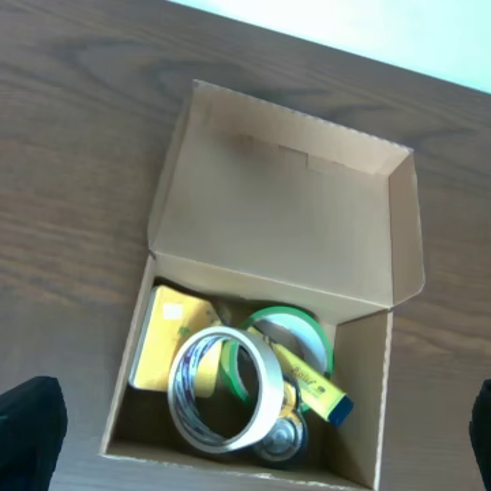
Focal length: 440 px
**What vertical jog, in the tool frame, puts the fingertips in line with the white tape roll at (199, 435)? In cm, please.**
19.8 centimeters down

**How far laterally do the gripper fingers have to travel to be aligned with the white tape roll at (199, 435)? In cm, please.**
4.8 centimeters left

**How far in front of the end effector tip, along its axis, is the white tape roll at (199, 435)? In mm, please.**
161 millimeters

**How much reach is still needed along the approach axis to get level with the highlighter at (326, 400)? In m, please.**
0.186 meters

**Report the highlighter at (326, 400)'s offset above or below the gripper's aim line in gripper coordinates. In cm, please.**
18.8 centimeters down

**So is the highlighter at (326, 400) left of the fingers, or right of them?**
Right

